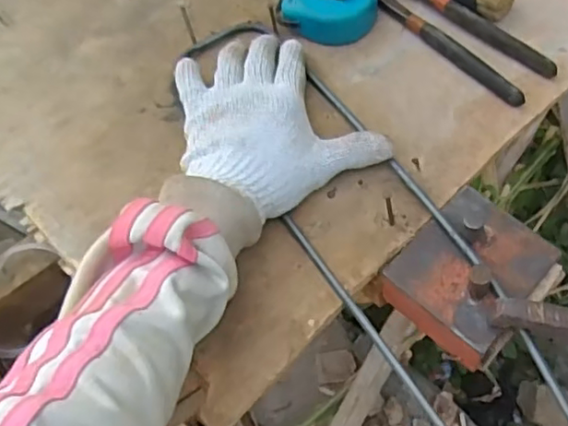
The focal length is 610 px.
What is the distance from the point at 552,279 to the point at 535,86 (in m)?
0.173

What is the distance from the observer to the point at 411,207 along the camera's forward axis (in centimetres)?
45.7

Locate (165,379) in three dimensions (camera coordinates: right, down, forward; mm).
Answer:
(-61, 89, 342)

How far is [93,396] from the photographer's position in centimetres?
30.9

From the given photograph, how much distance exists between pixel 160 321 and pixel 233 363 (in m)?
0.094

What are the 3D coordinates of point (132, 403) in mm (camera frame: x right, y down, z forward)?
(-73, 94, 319)

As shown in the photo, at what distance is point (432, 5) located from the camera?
539 mm

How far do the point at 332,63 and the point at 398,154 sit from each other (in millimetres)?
114

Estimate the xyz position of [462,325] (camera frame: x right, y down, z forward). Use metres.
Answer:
(0.123, 0.078, 0.409)

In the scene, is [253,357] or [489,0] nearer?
[253,357]

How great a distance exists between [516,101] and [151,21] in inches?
13.64

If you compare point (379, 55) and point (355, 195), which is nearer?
point (355, 195)

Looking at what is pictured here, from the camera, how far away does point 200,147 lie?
0.469m

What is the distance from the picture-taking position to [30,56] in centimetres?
59.1

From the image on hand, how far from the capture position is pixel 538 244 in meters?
0.422

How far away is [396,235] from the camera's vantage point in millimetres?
450

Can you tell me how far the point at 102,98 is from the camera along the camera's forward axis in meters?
0.560

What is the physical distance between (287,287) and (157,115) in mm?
199

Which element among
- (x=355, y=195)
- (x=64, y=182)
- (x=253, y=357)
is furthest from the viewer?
(x=64, y=182)

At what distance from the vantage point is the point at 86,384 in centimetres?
31.1

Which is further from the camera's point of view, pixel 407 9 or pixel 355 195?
pixel 407 9

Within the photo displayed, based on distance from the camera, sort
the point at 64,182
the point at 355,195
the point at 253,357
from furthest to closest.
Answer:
the point at 64,182 > the point at 355,195 > the point at 253,357

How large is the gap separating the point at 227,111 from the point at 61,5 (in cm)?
26.0
